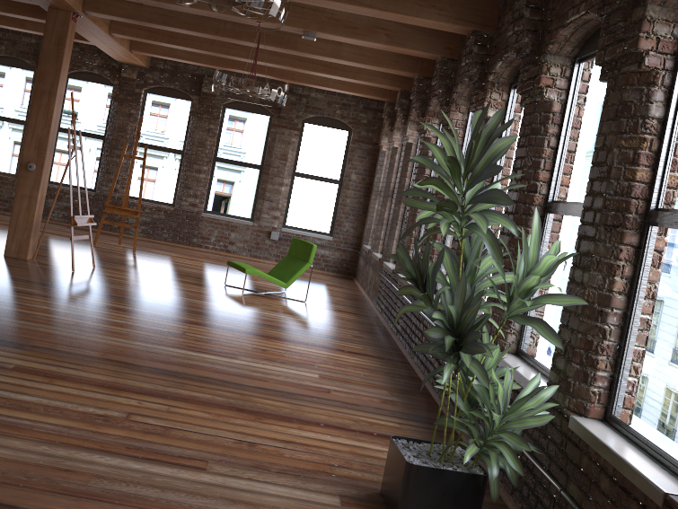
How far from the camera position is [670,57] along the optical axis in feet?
12.6

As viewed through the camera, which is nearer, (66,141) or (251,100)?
(251,100)

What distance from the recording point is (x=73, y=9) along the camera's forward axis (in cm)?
917

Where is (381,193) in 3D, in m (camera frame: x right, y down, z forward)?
(0.75, -1.09, 14.12)

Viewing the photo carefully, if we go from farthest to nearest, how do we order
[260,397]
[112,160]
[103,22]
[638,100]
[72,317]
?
[112,160] > [103,22] > [72,317] > [260,397] > [638,100]

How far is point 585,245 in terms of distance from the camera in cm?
413

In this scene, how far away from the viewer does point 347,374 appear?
6.95 m

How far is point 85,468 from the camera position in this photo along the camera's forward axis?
152 inches

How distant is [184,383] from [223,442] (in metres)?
1.12

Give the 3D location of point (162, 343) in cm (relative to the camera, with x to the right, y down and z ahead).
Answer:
(-149, 75, 673)

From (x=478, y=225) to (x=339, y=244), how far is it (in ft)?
35.7

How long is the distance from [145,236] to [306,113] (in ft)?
12.2

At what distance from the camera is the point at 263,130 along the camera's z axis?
14583 millimetres

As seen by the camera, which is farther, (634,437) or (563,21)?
(563,21)

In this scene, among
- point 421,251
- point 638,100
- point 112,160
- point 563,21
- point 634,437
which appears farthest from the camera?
point 112,160

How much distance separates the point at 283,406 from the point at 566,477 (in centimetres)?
225

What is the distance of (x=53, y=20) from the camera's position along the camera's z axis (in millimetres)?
9336

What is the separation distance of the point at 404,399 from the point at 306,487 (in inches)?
94.6

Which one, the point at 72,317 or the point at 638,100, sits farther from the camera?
the point at 72,317

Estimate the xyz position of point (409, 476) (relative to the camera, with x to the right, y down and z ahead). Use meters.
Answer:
(0.34, 1.07, 3.96)

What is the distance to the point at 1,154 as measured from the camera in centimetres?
1427

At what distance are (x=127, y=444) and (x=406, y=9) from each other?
4.31 meters

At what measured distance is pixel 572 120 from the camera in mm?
5218
